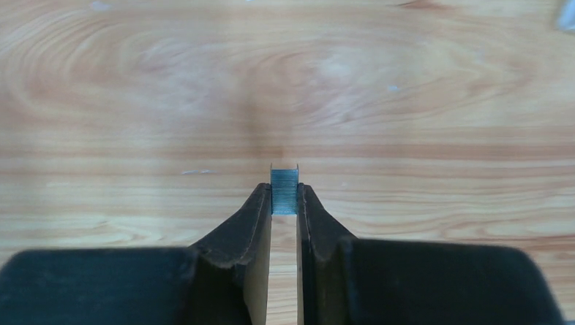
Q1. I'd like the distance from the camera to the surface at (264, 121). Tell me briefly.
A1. About 160 mm.

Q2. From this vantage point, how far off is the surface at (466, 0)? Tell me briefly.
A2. I'd estimate 151 mm.

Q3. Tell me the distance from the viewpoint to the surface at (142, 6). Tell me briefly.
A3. 139 mm from the camera.

